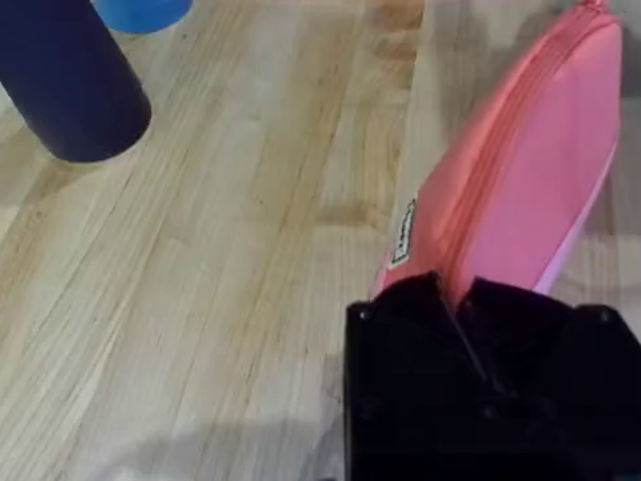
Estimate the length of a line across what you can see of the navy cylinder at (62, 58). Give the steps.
True span ≈ 6.7 cm
Edges: (8, 93), (107, 30)
Span in the image = √((107 - 8)² + (93 - 30)²) = 117 px
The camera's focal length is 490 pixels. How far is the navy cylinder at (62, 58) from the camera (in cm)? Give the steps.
Distance = focal length · true span / span in the image = 490 · 6.7 / 117 = 28.1 cm
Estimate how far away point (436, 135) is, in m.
0.331
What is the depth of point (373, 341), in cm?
13.6
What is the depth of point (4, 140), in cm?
32.8
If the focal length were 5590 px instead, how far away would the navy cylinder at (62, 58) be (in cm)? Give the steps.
Distance = focal length · true span / span in the image = 5590 · 6.7 / 117 = 320.1 cm
